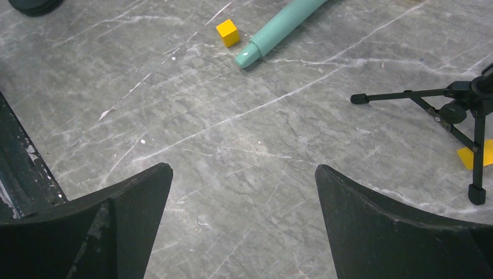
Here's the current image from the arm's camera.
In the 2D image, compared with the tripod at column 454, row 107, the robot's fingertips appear lower.
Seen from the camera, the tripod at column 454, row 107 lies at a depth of 24 cm.
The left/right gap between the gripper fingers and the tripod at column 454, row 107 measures 20 cm right.
